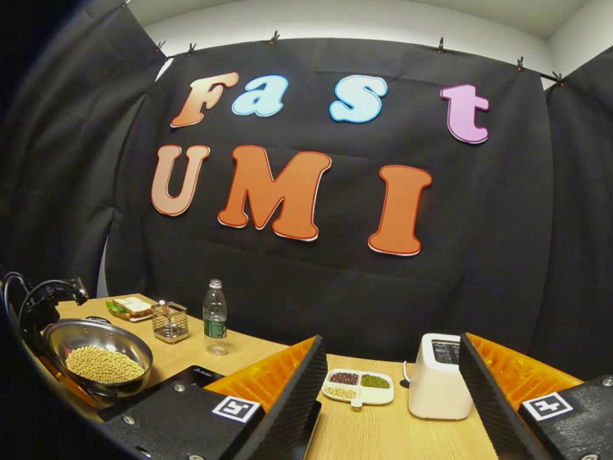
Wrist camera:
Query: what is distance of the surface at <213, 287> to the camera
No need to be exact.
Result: 66cm
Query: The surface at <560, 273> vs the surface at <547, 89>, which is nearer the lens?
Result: the surface at <560, 273>
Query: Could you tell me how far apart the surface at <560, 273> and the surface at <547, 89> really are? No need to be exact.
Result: 93cm
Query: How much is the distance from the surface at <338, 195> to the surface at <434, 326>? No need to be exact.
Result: 53cm
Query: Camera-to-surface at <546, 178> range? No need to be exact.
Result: 64cm
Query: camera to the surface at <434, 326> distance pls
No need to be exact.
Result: 74cm
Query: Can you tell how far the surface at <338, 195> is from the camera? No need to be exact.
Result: 82cm
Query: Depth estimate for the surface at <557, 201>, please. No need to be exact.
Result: 64cm
